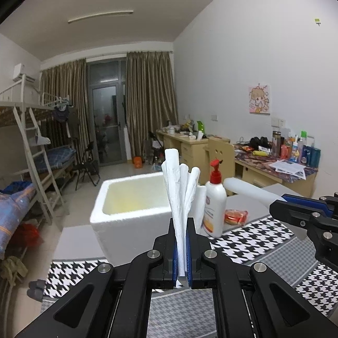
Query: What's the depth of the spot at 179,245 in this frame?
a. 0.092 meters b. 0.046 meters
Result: a. 0.092 meters
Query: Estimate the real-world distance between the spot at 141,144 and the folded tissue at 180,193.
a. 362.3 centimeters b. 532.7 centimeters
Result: a. 362.3 centimeters
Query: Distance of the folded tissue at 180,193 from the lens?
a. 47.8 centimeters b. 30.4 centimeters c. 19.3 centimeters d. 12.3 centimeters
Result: d. 12.3 centimeters
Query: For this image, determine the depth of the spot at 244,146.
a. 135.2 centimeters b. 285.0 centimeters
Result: a. 135.2 centimeters
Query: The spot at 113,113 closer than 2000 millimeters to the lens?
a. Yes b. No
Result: b. No
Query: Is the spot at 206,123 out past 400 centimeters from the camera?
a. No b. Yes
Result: a. No
